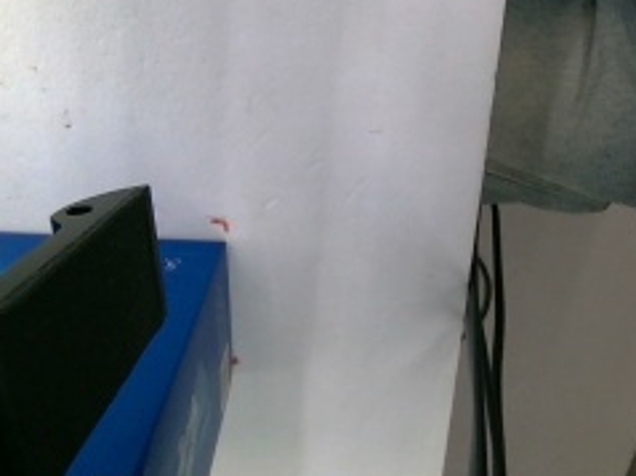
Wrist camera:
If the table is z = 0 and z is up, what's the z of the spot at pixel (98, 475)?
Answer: 15.8 cm
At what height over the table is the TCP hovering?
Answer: 19.7 cm
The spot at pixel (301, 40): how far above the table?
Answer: 0.0 cm
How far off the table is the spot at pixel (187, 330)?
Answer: 8.2 cm
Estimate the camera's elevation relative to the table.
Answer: 29.7 cm
